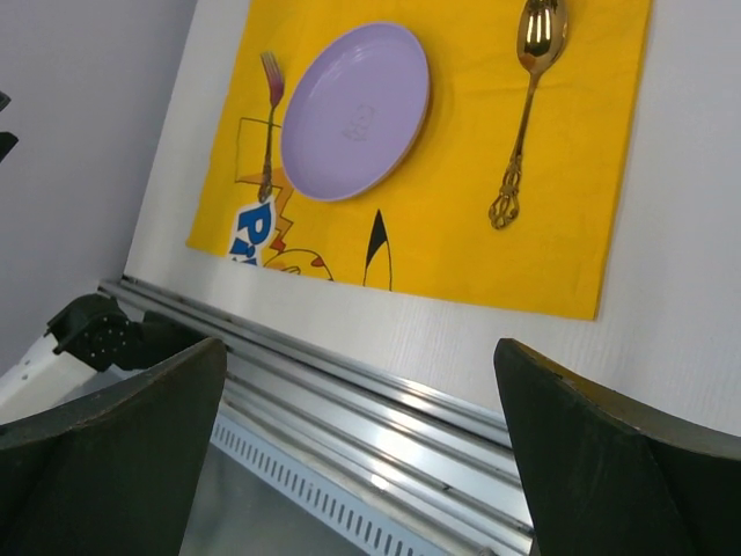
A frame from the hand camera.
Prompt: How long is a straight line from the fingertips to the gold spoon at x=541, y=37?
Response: 34.0 cm

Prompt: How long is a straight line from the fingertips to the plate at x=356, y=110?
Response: 40.9 cm

